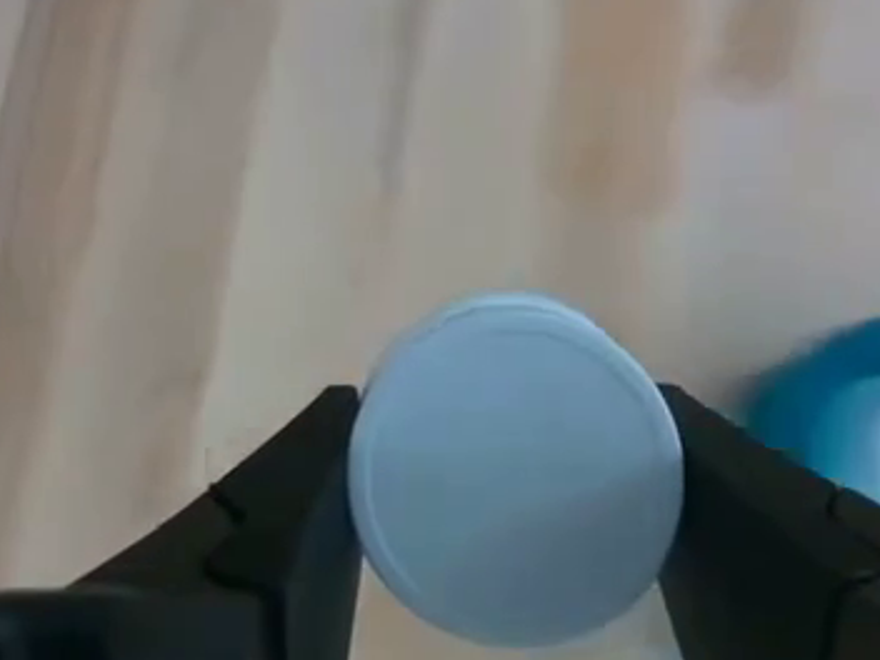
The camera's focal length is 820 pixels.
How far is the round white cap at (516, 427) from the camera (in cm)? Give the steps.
Real size ~ 3.9 cm
Edges: (516, 296), (516, 646)
Apparent size = 646 - 296 = 350 px
Depth = focal length * real size / apparent size = 820 * 3.9 / 350 = 9.1 cm
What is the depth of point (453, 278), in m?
0.255
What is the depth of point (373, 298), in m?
0.252
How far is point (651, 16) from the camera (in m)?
0.277
